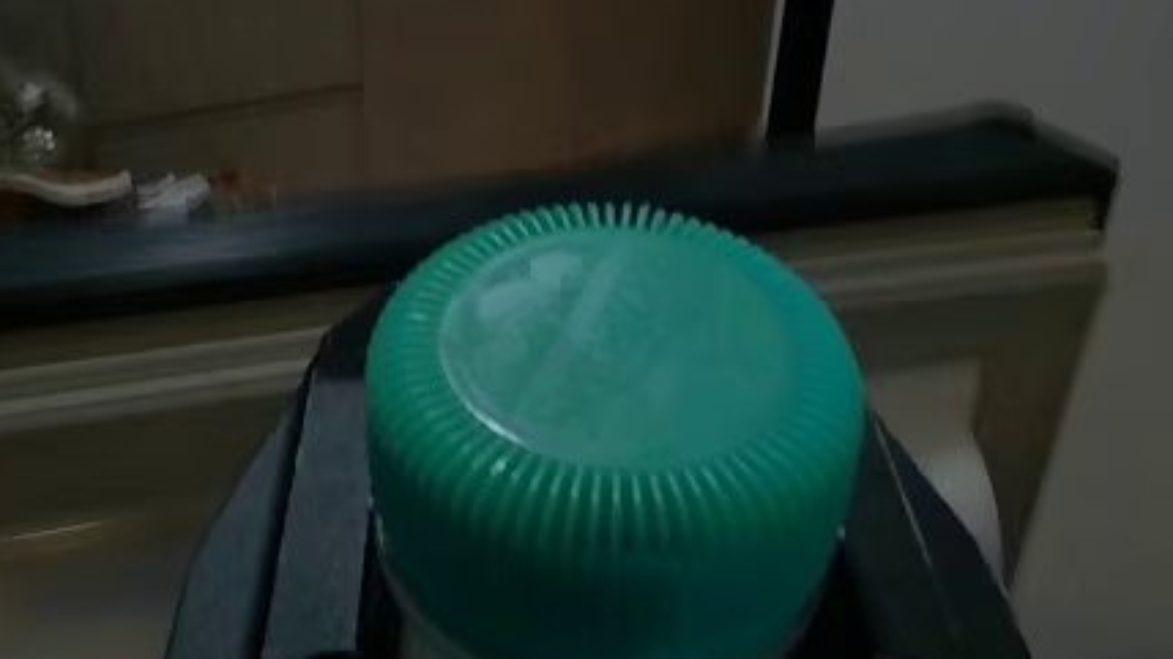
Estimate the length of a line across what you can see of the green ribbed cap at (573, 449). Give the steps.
True size ≈ 2.9 cm
Edges: (370, 449), (857, 449)
Size in the image = 857 − 370 = 487 px
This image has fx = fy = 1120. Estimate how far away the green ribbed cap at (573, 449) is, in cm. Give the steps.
Depth = focal length × true size / size in the image = 1120 × 2.9 / 487 = 6.7 cm
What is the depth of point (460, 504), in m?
0.061
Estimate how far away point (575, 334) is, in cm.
6.7
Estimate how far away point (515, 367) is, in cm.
6.6
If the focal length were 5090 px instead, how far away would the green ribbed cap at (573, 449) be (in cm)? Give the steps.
Depth = focal length × true size / size in the image = 5090 × 2.9 / 487 = 30.3 cm
